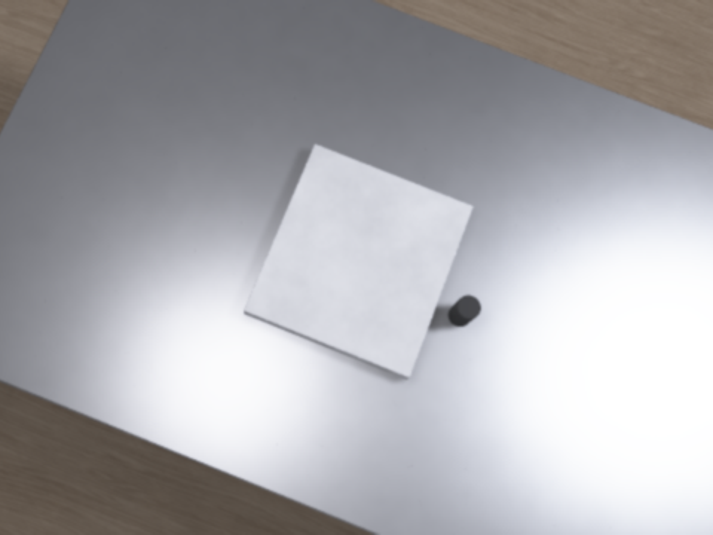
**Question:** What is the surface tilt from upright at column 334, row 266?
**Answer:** 90°

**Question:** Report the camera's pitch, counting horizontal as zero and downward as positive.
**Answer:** 75°

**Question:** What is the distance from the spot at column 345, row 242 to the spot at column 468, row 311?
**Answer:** 163 mm

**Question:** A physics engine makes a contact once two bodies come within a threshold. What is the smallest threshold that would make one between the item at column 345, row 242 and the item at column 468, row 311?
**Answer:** 18 mm

